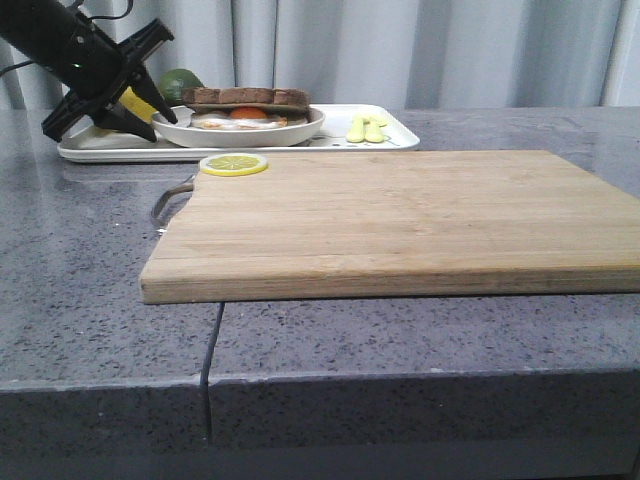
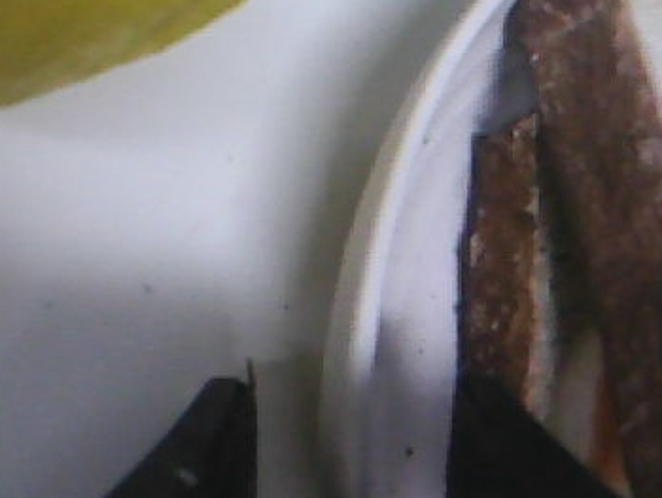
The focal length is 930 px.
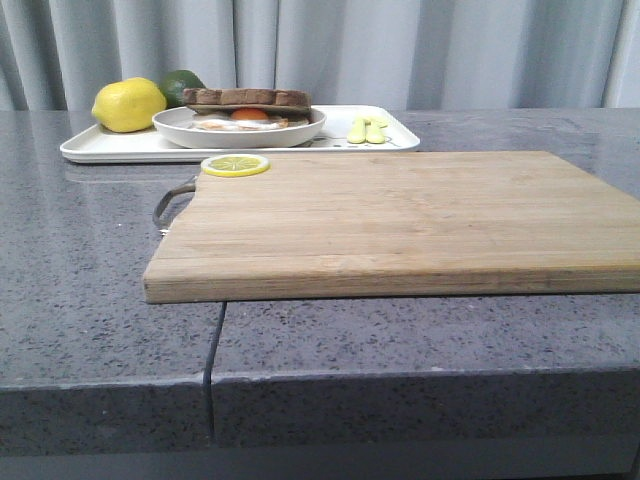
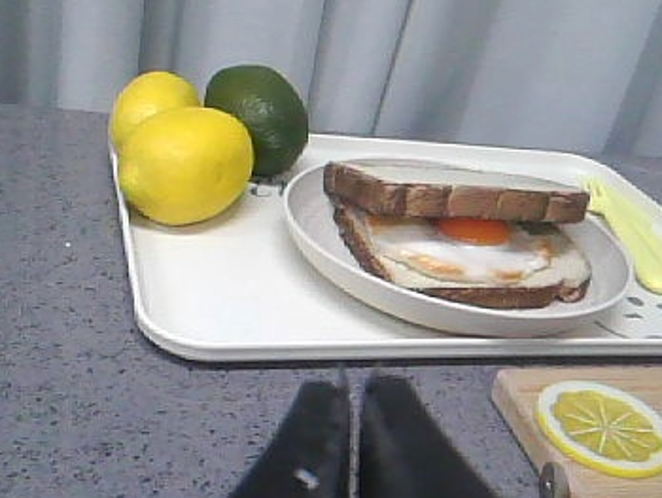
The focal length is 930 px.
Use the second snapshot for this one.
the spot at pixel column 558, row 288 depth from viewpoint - 5.8 inches
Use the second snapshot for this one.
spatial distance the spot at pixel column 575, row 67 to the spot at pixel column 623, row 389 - 2.0 inches
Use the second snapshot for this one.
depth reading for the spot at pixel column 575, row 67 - 5.8 inches
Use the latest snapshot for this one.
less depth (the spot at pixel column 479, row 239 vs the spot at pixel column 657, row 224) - the spot at pixel column 479, row 239
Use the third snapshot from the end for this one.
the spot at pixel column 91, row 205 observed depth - 5.0 inches
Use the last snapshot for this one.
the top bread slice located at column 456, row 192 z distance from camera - 19.2 inches
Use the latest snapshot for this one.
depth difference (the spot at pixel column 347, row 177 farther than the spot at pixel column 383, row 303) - 2.9 inches
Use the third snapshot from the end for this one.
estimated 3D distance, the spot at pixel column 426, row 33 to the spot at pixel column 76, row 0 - 3.9 inches
